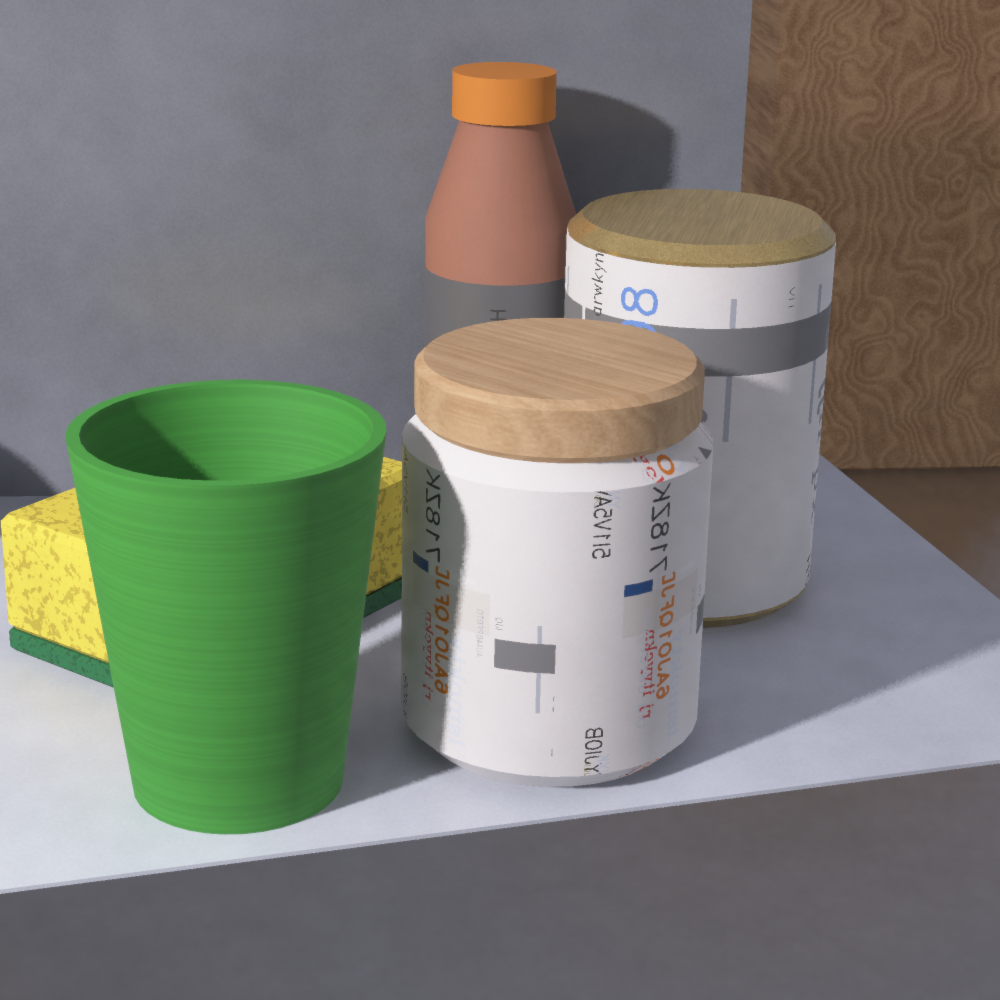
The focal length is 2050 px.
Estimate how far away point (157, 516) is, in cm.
43.1
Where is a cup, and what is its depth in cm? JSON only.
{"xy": [231, 589], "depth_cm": 43.7}
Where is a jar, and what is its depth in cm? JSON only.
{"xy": [554, 548], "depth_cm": 46.2}
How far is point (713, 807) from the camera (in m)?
2.09
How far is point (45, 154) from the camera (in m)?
0.62
